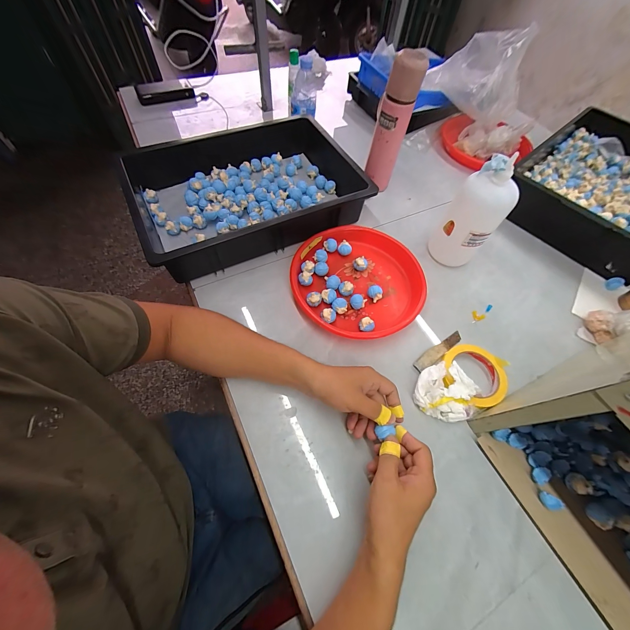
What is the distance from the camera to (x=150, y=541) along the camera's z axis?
342 millimetres

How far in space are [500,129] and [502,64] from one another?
137 mm

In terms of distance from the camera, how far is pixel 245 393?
1.433 feet

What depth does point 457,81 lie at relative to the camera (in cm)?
74.2

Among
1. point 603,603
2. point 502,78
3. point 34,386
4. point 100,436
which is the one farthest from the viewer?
point 502,78

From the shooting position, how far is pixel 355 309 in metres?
0.51

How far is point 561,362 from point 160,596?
2.303 feet

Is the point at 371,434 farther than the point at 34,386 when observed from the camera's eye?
Yes

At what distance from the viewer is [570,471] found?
1.270 feet

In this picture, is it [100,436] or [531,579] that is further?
[531,579]

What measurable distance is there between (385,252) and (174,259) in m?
0.40

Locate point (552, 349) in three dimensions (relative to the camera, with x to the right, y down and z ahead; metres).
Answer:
(0.438, 0.063, 0.508)

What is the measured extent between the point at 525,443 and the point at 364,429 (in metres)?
0.24

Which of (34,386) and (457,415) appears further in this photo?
(457,415)

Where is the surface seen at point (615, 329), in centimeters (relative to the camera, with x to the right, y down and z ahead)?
(52.4, 2.6, 47.9)

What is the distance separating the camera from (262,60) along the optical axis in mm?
735

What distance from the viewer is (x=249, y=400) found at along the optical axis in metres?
0.43

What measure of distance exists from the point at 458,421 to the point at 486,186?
1.273ft

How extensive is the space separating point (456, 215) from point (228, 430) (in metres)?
0.58

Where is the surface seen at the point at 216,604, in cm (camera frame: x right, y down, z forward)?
(-14.9, 44.0, 41.8)

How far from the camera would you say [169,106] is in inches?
31.50

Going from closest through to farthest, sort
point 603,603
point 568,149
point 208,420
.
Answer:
point 603,603
point 208,420
point 568,149

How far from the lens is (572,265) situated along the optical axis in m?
0.61
